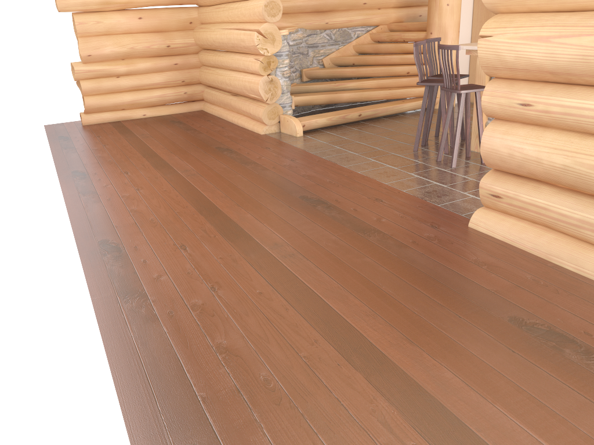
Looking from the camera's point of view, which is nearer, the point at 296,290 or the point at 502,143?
the point at 296,290

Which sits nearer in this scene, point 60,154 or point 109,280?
point 109,280

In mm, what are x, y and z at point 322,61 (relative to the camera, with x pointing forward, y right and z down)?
(9533, 478, -2983)

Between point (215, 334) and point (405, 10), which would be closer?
point (215, 334)

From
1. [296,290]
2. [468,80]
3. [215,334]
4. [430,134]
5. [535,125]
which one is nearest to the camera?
[215,334]

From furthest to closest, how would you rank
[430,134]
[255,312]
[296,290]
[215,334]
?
[430,134] → [296,290] → [255,312] → [215,334]

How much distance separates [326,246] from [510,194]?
1454 mm

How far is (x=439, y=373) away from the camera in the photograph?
8.46 feet

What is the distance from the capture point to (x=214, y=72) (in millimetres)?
9607

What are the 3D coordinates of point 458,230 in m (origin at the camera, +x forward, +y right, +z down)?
(4.19, 1.32, 0.07)

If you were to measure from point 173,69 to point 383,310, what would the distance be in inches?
329

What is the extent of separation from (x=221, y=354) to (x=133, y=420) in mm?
584

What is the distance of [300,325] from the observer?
9.99ft

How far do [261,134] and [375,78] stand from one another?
2.60m

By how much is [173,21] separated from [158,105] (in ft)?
5.33

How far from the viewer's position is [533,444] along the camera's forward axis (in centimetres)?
213

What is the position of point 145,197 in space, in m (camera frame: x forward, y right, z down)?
(5.45, -1.61, -0.26)

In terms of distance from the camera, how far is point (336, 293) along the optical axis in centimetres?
337

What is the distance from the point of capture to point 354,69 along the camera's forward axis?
9.17 metres

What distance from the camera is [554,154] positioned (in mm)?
3468

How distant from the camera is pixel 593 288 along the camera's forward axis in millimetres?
3247

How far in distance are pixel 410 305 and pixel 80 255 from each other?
2.65 meters

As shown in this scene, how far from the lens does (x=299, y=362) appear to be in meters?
2.72
